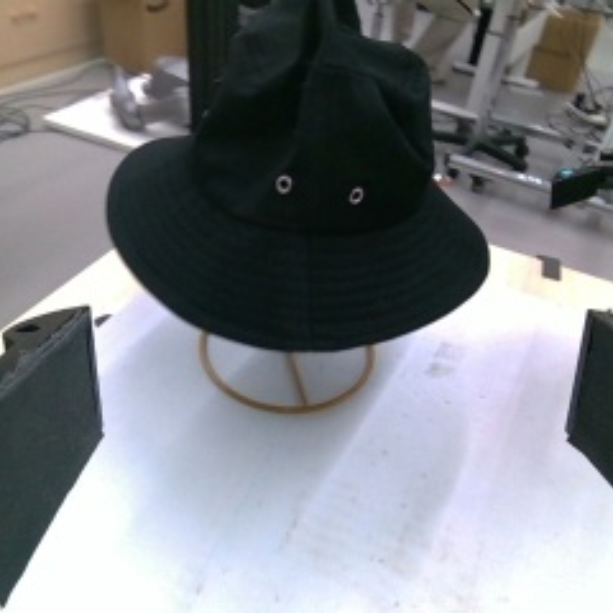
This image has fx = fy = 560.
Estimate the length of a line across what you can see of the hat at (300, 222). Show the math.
Real span ≈ 20.5 cm
Edge pixels: (205, 329), (427, 83)
Span in the image = √((427 - 205)² + (329 - 83)²) = 331 px
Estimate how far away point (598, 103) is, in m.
2.776
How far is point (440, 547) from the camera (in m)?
0.374
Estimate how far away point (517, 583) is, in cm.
35.8
